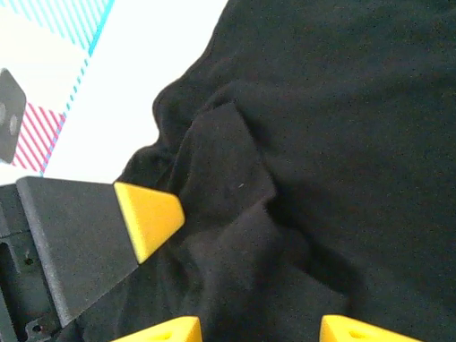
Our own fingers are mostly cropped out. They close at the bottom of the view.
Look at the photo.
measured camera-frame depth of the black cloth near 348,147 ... 16.1 cm
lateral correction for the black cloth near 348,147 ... 4.2 cm to the right
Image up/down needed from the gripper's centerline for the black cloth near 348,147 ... Up
